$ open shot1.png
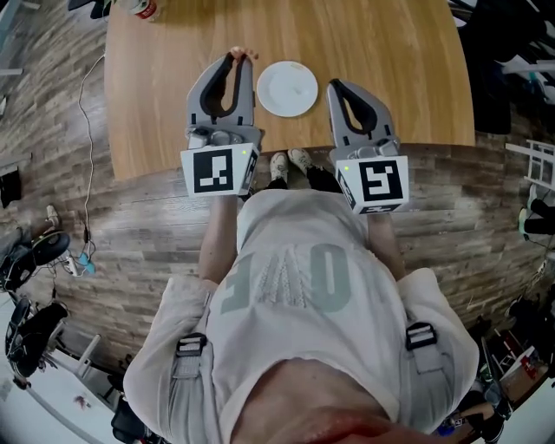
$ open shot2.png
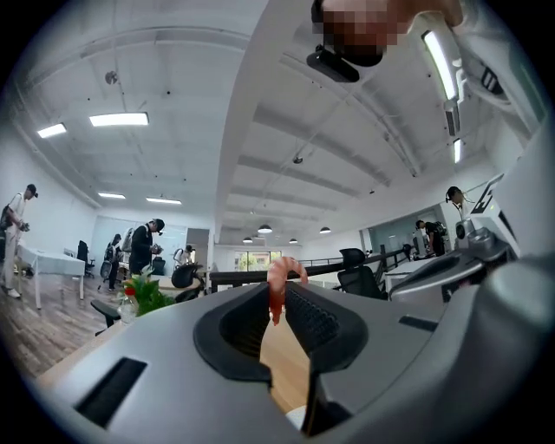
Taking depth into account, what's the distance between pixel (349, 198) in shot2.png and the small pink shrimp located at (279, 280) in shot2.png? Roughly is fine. From pixel (349, 198) in shot2.png to the small pink shrimp located at (279, 280) in shot2.png it is 6.7 meters.
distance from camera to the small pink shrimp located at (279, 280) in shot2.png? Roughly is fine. From the look of it, the small pink shrimp located at (279, 280) in shot2.png is 0.1 meters from the camera.
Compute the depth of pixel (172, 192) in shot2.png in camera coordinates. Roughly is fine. The range from the camera to pixel (172, 192) in shot2.png is 4.4 meters.
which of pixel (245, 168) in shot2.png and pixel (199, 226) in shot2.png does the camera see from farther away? Comparing pixel (245, 168) in shot2.png with pixel (199, 226) in shot2.png, the object at greater depth is pixel (199, 226) in shot2.png.
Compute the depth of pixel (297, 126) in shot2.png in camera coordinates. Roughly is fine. The range from the camera to pixel (297, 126) in shot2.png is 2.4 meters.
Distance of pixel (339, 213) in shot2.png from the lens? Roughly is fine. Seen from the camera, pixel (339, 213) in shot2.png lies at a depth of 6.4 meters.
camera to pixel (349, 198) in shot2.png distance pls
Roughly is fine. Measured from the camera, pixel (349, 198) in shot2.png is 5.7 meters away.
